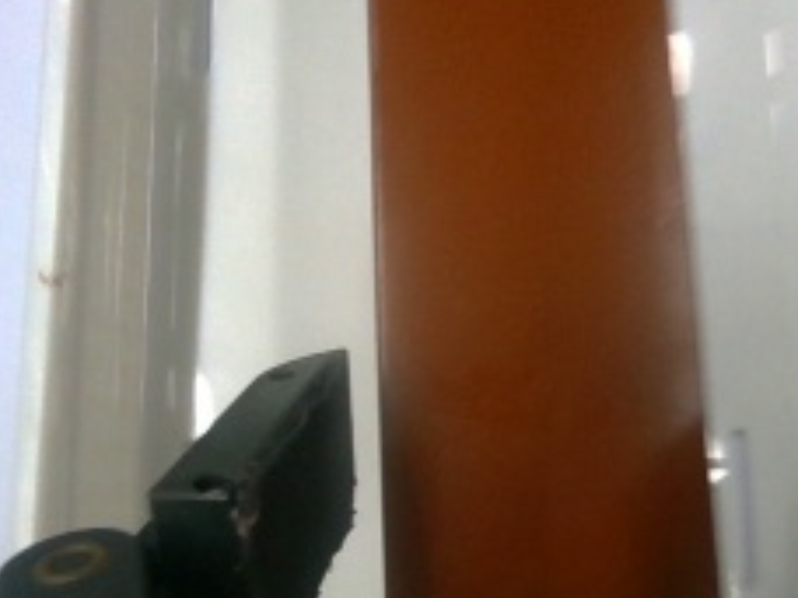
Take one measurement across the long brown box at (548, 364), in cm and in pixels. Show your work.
Physical size ≈ 4.5 cm
Edge pixels: (381, 372), (696, 358)
Size in the image = √((696 - 381)² + (372 - 358)²) = 315 px
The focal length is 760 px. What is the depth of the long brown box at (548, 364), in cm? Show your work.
Depth = focal length · physical size / size in the image = 760 · 4.5 / 315 = 10.9 cm
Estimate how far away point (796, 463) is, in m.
0.170
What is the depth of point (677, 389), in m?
0.109
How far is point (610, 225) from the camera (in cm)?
11.2
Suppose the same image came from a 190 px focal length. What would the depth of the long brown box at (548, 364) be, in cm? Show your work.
Depth = focal length · physical size / size in the image = 190 · 4.5 / 315 = 2.7 cm
